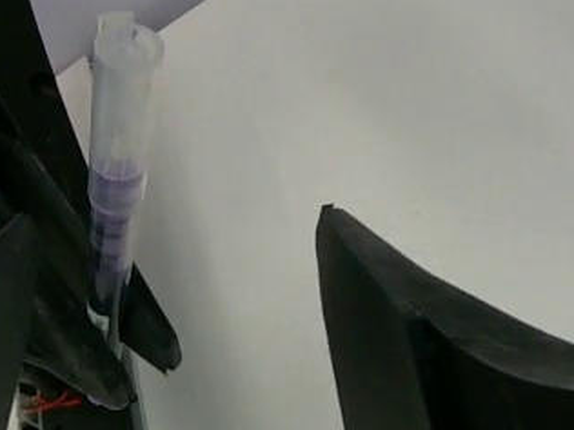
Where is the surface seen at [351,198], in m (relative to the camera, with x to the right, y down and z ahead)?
(0.040, -0.011, 0.471)

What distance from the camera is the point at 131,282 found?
181 millimetres

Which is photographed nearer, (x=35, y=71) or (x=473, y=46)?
(x=35, y=71)

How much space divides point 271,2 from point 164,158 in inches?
6.15

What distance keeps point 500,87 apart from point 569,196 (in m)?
0.084

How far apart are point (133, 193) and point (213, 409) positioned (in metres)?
0.336

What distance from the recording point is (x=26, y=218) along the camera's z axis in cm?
13.6

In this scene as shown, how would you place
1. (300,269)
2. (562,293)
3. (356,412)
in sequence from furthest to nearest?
(300,269) > (562,293) > (356,412)

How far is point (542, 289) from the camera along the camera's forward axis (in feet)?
1.297

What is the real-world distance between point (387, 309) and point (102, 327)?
0.103 metres

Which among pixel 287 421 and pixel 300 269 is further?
pixel 300 269

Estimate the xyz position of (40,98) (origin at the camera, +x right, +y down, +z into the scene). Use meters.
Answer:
(-0.064, -0.030, 0.179)

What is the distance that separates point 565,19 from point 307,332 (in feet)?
0.816

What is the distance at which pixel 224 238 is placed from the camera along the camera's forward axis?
0.505 meters

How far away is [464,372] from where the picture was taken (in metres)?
0.073

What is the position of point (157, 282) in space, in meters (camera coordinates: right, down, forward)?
(-0.094, 0.048, 0.518)

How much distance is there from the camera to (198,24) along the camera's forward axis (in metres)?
0.613

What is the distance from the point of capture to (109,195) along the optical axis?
0.145 m

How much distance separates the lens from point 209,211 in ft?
1.711

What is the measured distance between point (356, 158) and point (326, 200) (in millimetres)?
34

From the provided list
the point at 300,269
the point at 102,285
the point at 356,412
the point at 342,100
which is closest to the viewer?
the point at 356,412

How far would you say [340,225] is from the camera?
0.437ft
